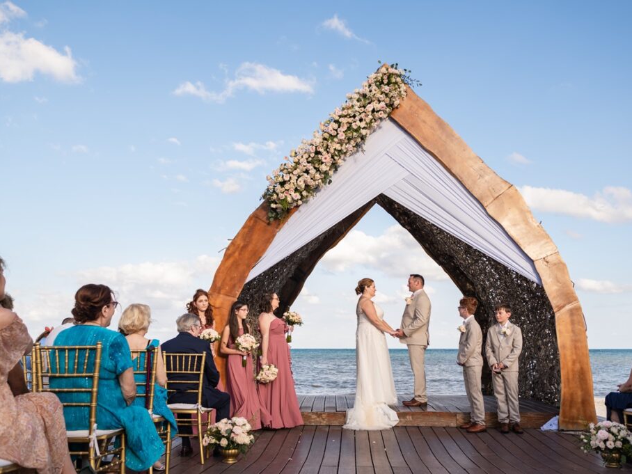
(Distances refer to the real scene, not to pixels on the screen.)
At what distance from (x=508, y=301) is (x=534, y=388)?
1172 millimetres

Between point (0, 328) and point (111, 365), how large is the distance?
1.03 metres

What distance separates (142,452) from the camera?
13.5 feet

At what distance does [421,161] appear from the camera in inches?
303

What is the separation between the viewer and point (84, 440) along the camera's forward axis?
3.74 metres

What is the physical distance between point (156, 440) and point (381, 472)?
1.90 metres

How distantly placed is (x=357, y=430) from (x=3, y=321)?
5.06 m

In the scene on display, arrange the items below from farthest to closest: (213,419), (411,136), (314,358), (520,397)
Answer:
(314,358) → (520,397) → (411,136) → (213,419)

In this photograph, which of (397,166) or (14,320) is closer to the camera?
(14,320)

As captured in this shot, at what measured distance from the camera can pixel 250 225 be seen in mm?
7596

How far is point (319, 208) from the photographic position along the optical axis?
7660mm

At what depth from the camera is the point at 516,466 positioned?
5452mm

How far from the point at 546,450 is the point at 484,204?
2.66 m

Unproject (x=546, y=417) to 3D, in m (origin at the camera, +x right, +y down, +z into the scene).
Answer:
(2.56, 2.00, 7.50)

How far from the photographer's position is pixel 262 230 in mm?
7575

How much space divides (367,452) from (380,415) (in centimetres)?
137

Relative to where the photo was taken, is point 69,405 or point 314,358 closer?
point 69,405

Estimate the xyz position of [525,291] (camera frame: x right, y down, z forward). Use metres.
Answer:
(2.62, 0.69, 8.42)

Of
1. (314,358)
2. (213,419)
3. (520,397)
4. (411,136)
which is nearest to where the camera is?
(213,419)

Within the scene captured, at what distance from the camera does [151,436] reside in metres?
4.18

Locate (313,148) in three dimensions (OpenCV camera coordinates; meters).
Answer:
(-0.03, -0.99, 7.56)

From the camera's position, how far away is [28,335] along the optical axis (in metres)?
3.09

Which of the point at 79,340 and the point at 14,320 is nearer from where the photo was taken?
the point at 14,320
